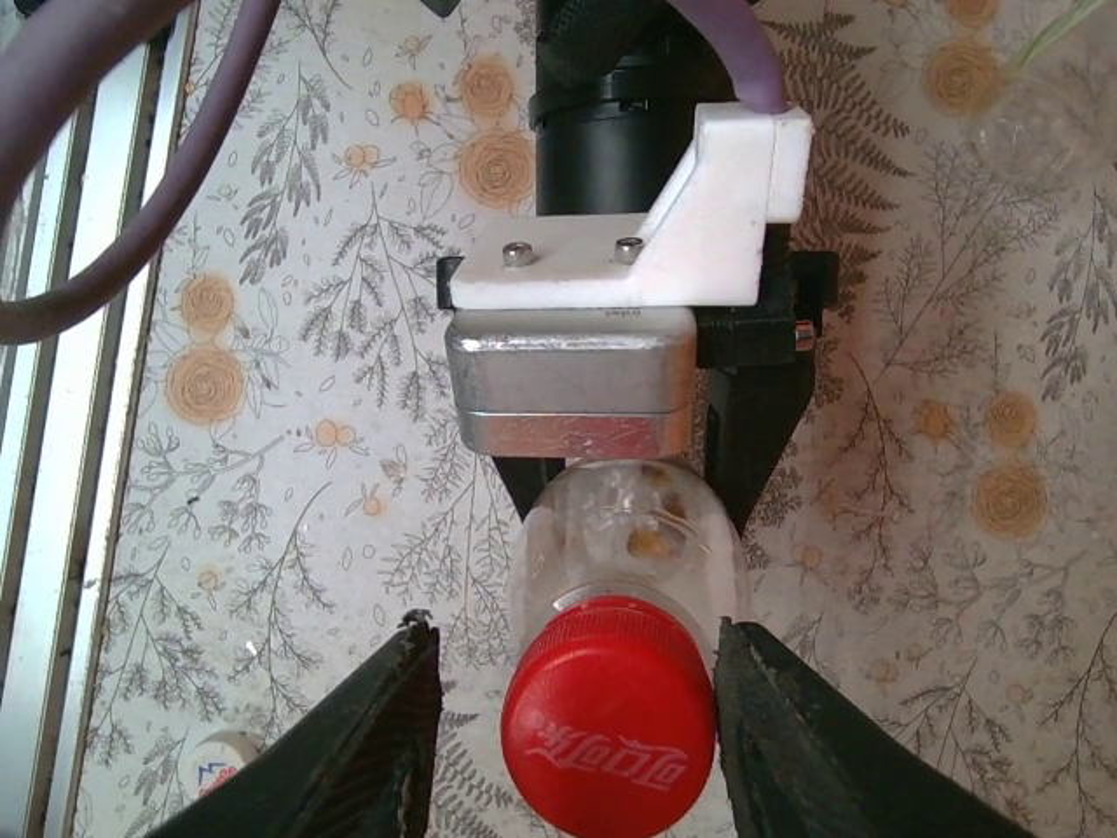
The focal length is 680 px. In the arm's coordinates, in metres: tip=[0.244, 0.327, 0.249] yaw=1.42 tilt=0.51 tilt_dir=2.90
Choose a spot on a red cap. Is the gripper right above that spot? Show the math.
Red cap: at (609, 721)
Spot straight below the gripper: (575, 652)
Gap right in the picture ~ 0.004 m
Gap up in the picture ~ -0.007 m
Picture right, in the arm's axes = (cos(yaw), sin(yaw)) = (cos(1.42), sin(1.42)) = (0.150, 0.989)
Picture up, in the arm's axes = (-sin(yaw), cos(yaw)) = (-0.989, 0.150)
Move = gap right * picture right + gap up * picture up = 0.004 * (0.150, 0.989) + (-0.007) * (-0.989, 0.150) = (0.008, 0.003) m
Target = tip + move = (0.244, 0.327) + (0.008, 0.003) = (0.252, 0.330) m
Distance to move = sqrt(0.008**2 + 0.003**2) = 0.009 m
Lined up (within 0.02 m)? 0.009 < 0.02, so yes
